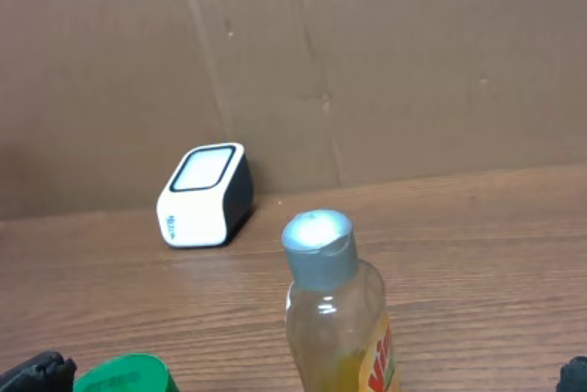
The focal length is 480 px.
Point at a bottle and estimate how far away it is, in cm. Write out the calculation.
Pixel: (337, 321)
Edge pixels: (294, 355), (390, 335)
Apparent size = √((390 - 294)² + (355 - 335)²) = 98 px
Actual size ≈ 4.5 cm
Distance from the camera = focal length · actual size / apparent size = 480 · 4.5 / 98 = 22.0 cm
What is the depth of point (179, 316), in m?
0.459
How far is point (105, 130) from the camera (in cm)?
71.6
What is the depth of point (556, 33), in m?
0.525
